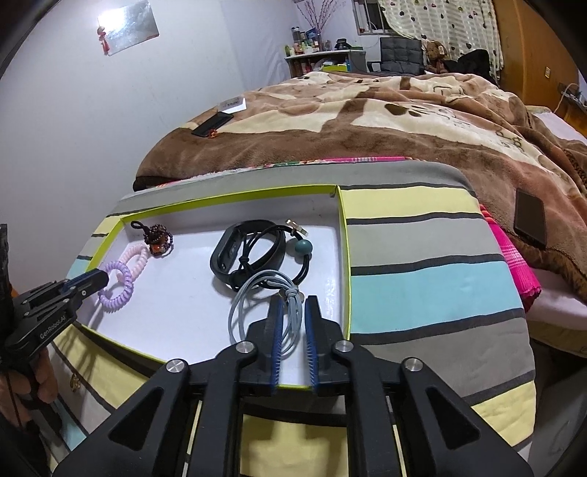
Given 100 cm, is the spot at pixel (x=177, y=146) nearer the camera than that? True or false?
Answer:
True.
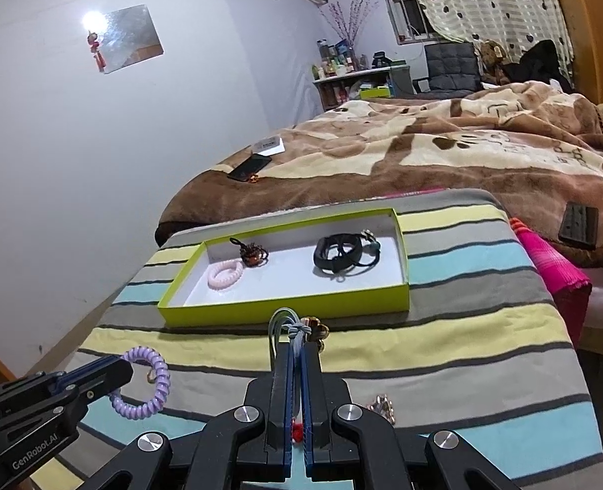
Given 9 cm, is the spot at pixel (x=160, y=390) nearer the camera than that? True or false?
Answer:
False.
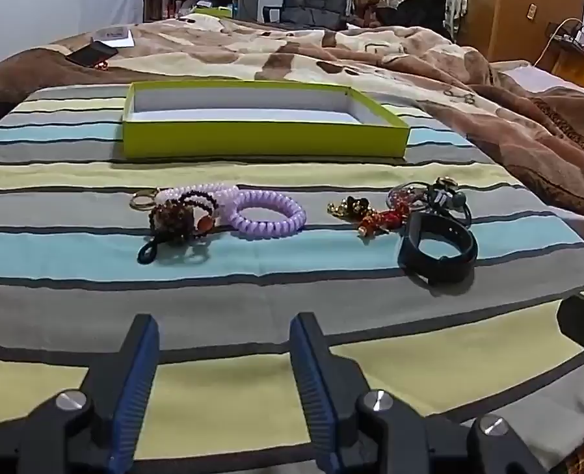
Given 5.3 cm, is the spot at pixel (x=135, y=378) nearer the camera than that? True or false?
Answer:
False.
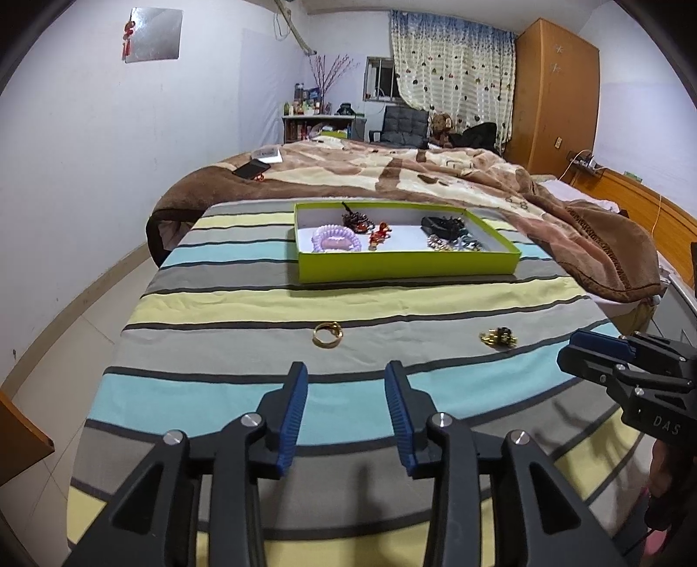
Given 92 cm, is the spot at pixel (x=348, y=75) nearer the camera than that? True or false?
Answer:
False.
